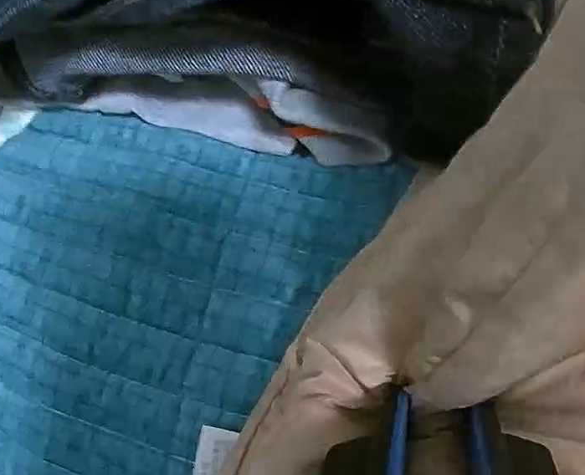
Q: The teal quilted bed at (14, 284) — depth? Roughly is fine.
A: around 169 millimetres
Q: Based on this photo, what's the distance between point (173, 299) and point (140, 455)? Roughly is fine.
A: around 50 millimetres
